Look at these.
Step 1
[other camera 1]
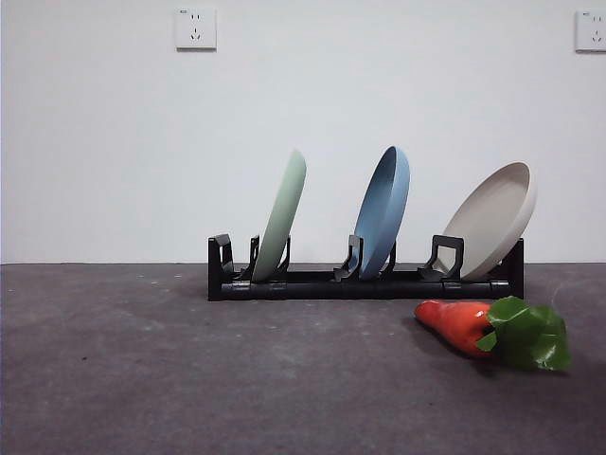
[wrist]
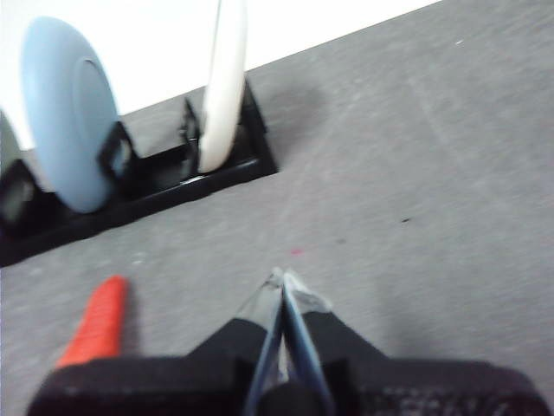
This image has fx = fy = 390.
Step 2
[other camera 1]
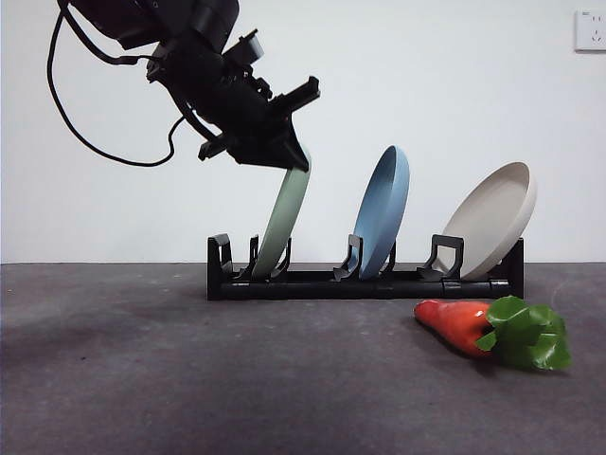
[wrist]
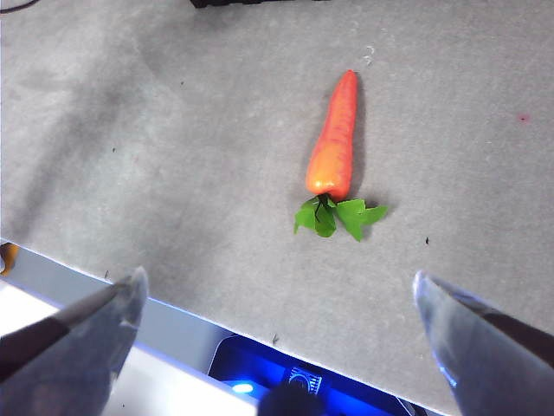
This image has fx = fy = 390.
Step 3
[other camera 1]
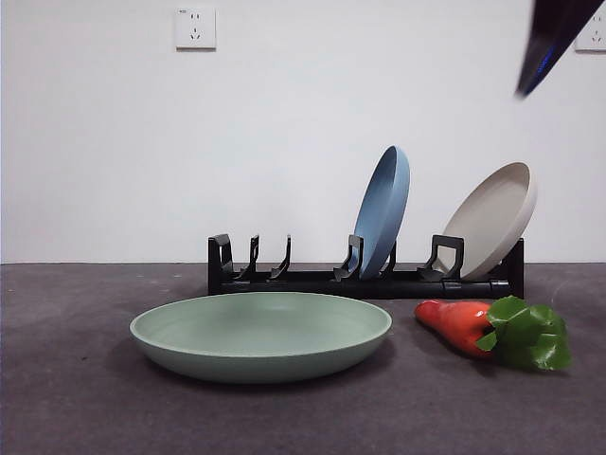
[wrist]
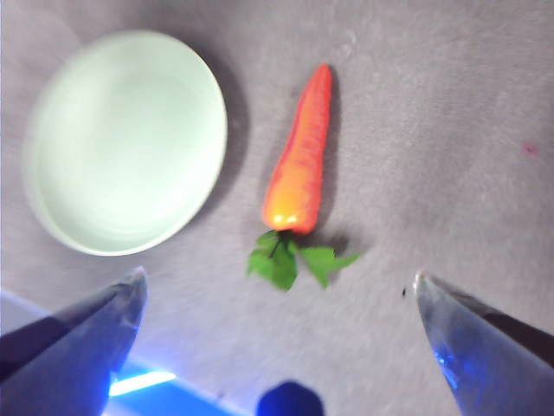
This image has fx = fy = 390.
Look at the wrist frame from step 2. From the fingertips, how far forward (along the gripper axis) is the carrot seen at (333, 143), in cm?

Approximately 23.9 cm

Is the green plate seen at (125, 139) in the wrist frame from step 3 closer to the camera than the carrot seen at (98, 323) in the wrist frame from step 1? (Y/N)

N

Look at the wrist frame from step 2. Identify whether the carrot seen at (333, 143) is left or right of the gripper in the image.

Right

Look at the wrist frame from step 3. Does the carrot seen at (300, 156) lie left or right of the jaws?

Right

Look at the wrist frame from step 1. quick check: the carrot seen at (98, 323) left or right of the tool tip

Left

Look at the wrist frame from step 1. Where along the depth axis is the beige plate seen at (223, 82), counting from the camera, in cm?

Approximately 34.0 cm

